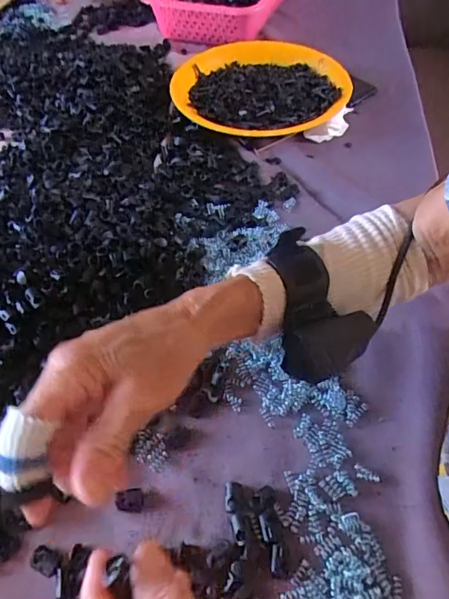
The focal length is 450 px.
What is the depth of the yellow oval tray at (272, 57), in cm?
63.9
